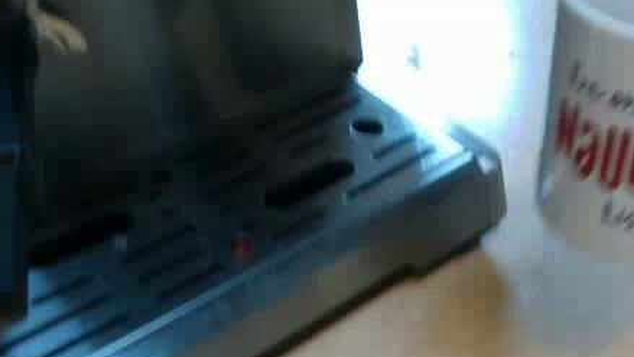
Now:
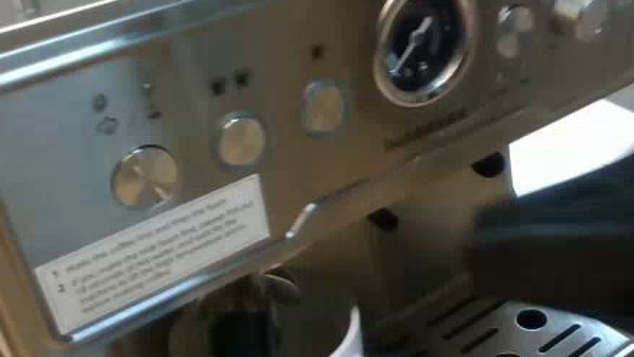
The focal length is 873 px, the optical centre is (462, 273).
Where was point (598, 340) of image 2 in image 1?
[433, 150]
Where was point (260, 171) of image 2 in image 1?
out of view
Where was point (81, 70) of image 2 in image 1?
out of view
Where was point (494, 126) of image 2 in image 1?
out of view
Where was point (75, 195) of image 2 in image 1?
out of view
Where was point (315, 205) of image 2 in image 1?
out of view
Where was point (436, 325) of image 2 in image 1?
[263, 128]
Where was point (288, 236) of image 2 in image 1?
out of view
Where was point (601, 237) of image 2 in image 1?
out of view
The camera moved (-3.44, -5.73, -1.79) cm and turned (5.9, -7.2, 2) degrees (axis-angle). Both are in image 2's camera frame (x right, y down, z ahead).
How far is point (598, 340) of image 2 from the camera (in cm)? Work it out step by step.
Same point in image 1: (433, 150)
Lens distortion: small
With the camera's turn undone = (433, 150) rotated by (-5.9, 7.2, -2) degrees = (540, 240)
Shift in y = 240 - 340 = -100 px
Pixels from centre = 240 - 273 = -33 px
Depth = (focal length · move down - pixels from centre · move ahead) / shift = (873 · (-5.73) - (-33) · (-1.79)) / (-100) = (-5002.29 - 59.07) / (-100) = -5061.36 / (-100) = 50.6 cm
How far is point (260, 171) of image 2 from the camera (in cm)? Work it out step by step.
Same point in image 1: out of view, so can't triangulate
Depth by eye ≈ 27.2 cm
